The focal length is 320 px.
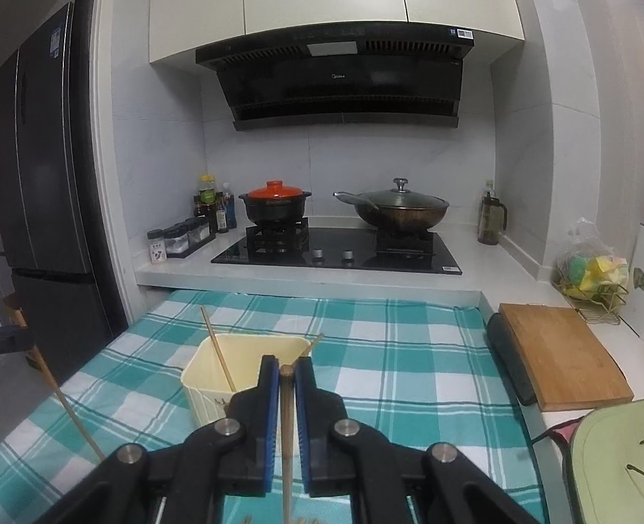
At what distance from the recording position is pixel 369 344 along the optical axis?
2.038ft

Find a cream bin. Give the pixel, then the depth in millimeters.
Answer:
(202, 392), 331 millimeters

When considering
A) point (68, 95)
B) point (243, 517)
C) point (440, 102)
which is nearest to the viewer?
point (243, 517)

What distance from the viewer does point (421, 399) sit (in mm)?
467

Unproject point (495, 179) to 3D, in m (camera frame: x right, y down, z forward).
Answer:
(0.713, -0.340, 1.121)

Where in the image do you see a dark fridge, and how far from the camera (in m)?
[43, 181], 0.780 m

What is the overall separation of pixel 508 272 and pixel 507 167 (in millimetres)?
436

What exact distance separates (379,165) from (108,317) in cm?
116.4

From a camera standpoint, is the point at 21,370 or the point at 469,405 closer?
the point at 469,405

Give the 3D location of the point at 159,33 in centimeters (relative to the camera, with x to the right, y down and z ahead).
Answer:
(-53.3, -82.2, 78.5)

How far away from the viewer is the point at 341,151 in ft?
3.989

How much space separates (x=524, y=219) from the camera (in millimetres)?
871

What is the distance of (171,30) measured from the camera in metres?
0.778

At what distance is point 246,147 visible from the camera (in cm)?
126.8

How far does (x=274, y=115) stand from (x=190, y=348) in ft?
2.978

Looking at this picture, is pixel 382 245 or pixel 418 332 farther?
pixel 382 245

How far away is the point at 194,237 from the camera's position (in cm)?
107.1

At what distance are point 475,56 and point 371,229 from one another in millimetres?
833

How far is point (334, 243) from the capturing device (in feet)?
3.507
